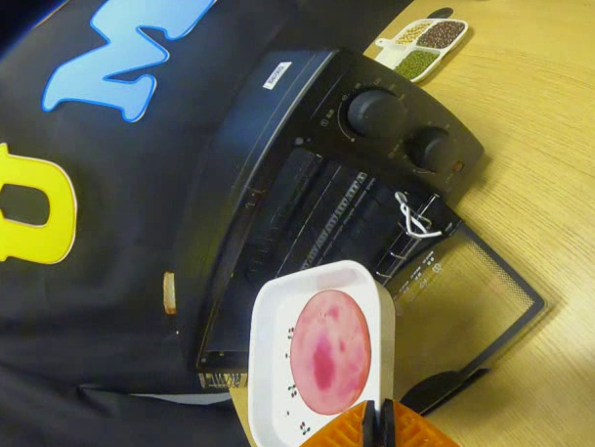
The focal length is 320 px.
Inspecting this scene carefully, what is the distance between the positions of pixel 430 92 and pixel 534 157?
0.208 meters

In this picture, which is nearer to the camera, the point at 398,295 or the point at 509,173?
the point at 509,173

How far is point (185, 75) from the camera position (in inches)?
21.26

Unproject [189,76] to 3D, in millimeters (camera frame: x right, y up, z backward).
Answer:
(-246, 345, -544)

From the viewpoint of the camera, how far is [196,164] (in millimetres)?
640

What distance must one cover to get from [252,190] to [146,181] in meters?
0.523

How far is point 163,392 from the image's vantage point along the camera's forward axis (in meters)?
0.861

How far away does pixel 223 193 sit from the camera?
24.2cm

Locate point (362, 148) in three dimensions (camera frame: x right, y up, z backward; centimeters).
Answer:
(4.1, 5.9, -20.6)

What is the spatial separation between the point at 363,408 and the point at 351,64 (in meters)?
0.211

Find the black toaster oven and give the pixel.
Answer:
(331, 182)

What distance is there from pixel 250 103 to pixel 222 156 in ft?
0.196

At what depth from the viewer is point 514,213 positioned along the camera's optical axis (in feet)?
0.739

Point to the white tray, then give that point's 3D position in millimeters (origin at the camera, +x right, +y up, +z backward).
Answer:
(273, 369), at (-25, -125, -218)

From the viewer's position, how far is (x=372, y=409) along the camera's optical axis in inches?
4.34

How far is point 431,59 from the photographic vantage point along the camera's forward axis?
35.8cm

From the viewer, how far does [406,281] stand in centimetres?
31.3

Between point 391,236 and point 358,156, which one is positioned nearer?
point 358,156
